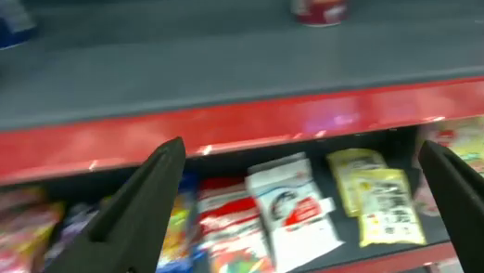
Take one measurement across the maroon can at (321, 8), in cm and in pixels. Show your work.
Actual span ≈ 6.9 cm
Endpoints: (292, 8), (346, 8)
Span in pixels = 346 - 292 = 54 px
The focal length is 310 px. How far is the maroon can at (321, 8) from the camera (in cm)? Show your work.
Depth = focal length · actual span / span in pixels = 310 · 6.9 / 54 = 39.6 cm
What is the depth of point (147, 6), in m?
0.443
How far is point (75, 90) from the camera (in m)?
0.289
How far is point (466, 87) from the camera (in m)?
0.305
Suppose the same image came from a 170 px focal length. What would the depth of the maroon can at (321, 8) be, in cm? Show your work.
Depth = focal length · actual span / span in pixels = 170 · 6.9 / 54 = 21.7 cm
